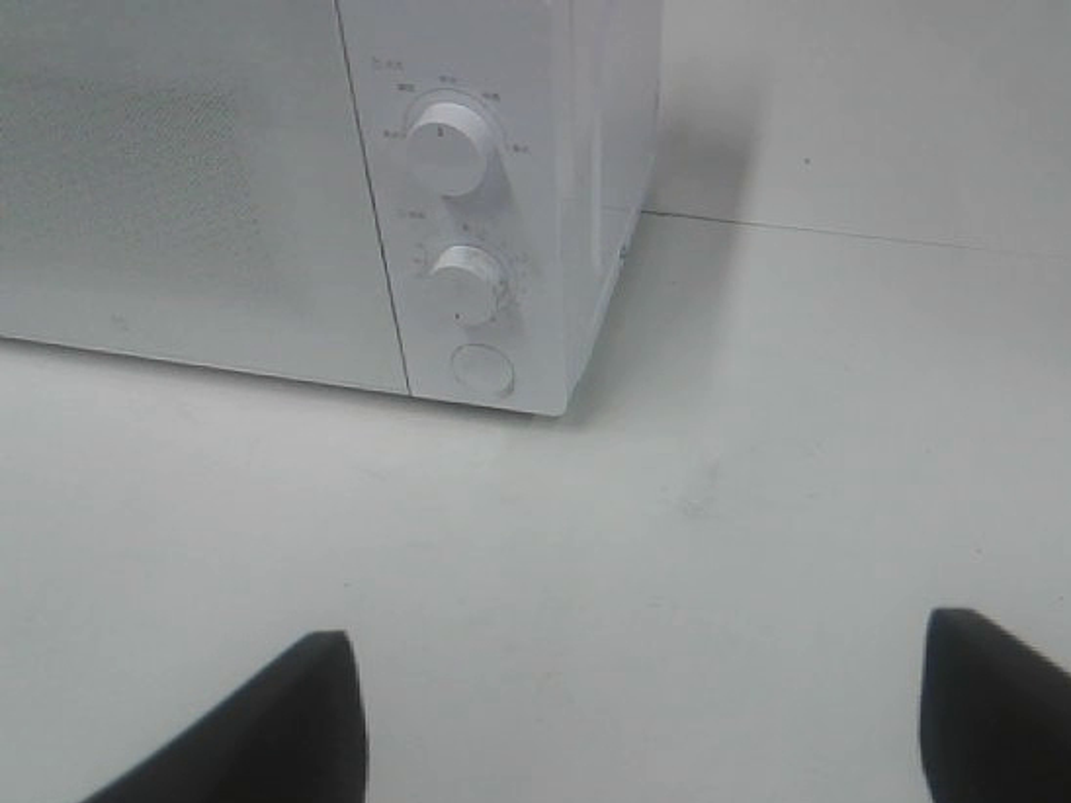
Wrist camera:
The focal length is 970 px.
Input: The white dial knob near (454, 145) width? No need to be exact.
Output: The width of the white dial knob near (454, 145) is 4 cm.
